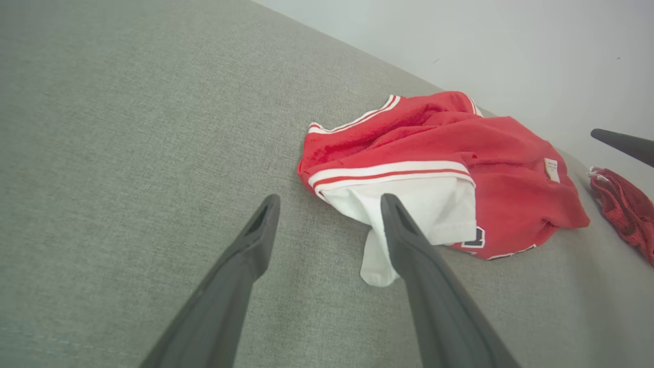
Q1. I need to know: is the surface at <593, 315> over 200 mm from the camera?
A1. yes

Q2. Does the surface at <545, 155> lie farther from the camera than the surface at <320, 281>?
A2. yes

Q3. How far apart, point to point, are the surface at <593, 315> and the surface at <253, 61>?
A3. 485 mm

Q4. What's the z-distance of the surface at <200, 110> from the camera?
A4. 207 mm

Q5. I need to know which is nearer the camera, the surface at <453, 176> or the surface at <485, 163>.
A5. the surface at <453, 176>

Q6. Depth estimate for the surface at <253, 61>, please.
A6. 266 mm

